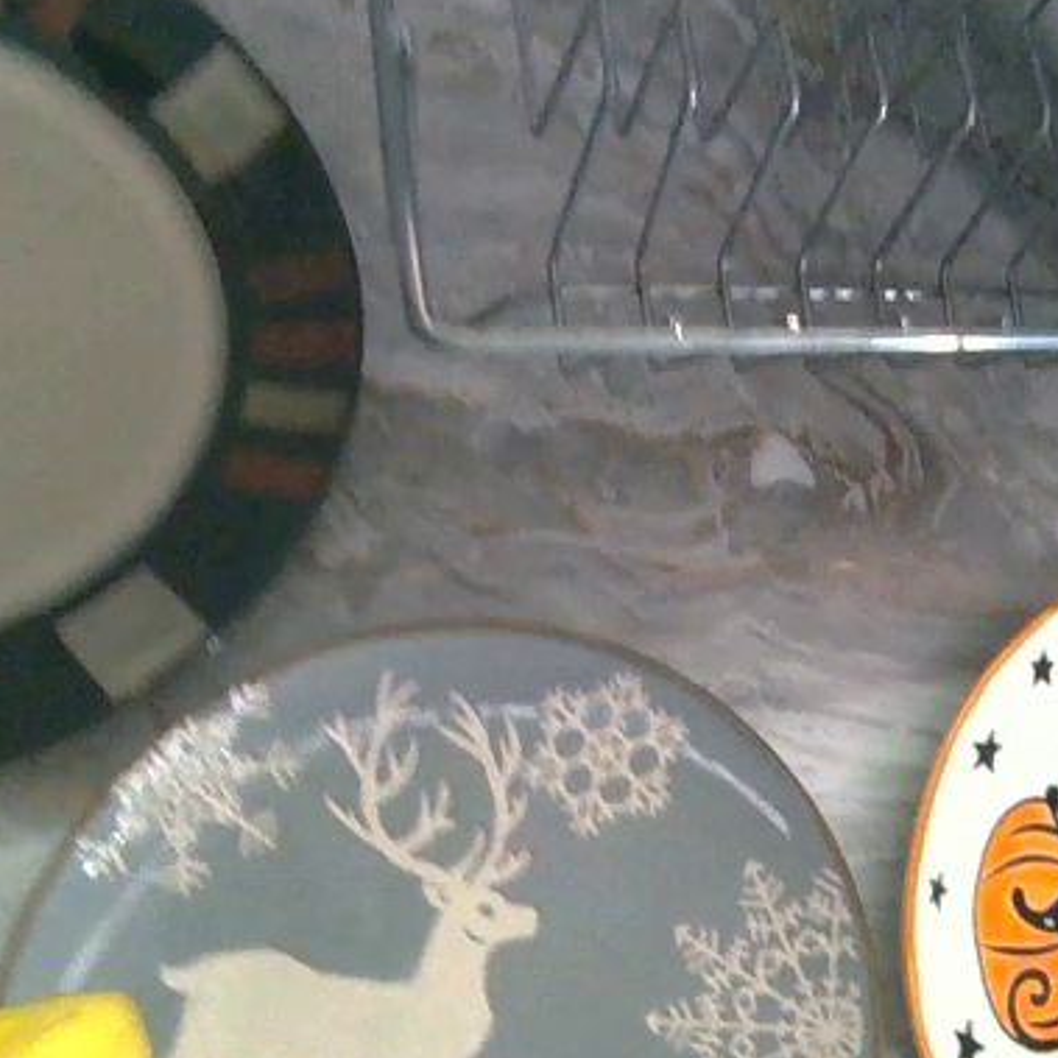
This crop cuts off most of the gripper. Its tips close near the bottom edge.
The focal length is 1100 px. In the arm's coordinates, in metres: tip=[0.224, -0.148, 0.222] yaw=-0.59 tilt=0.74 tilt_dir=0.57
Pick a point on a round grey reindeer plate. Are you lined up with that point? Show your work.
Round grey reindeer plate: at (445, 989)
Going straight down, the gripper lands at: (431, 944)
Gap right in the image ≈ 0.004 m
Gap up in the image ≈ -0.011 m
Image right, in the arm's axes = (cos(yaw), sin(yaw)) = (cos(-0.59), sin(-0.59)) = (0.831, -0.556)
Image up, in the arm's axes = (-sin(yaw), cos(yaw)) = (0.556, 0.831)
Move = gap right × image right + gap up × image up = 0.004 × (0.831, -0.556) + (-0.011) × (0.556, 0.831) = (-0.003, -0.011) m
Target = tip + move = (0.224, -0.148) + (-0.003, -0.011) = (0.221, -0.159) m
Length of the move = √((-0.003)² + (-0.011)²) = 0.011 m
Lined up (within 0.02 m)? 0.011 < 0.02, so yes
